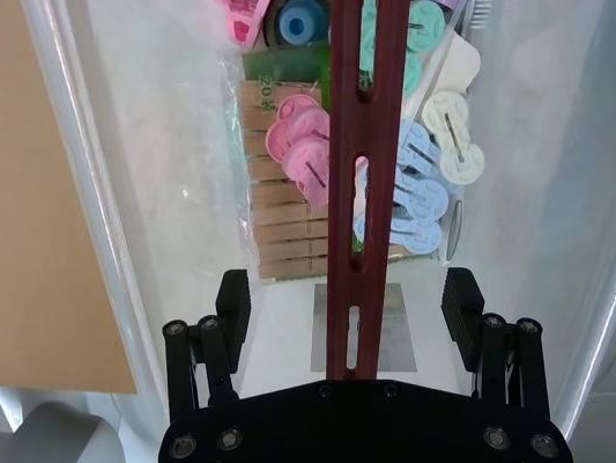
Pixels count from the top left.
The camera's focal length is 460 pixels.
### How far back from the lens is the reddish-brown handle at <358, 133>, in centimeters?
about 13.9 cm

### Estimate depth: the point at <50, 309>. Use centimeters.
about 44.7 cm

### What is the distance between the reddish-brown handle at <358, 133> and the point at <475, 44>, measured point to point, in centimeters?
about 17.0 cm

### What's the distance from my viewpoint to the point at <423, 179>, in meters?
about 0.272 m

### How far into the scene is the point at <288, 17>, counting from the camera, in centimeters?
about 25.1 cm

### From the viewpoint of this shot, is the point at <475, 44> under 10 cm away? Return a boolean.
false

